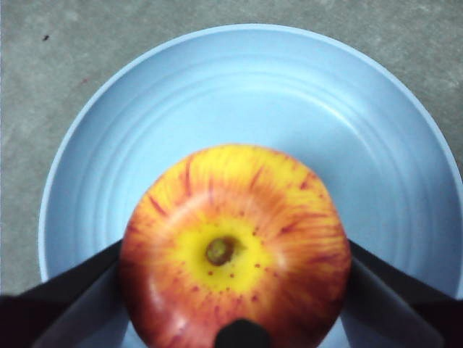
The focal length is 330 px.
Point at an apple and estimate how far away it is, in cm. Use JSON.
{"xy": [235, 235], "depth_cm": 8.4}
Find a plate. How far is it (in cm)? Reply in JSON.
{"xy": [288, 90], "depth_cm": 19.4}
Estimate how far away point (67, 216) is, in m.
0.171
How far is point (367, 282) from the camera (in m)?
0.095
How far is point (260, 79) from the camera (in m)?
0.193
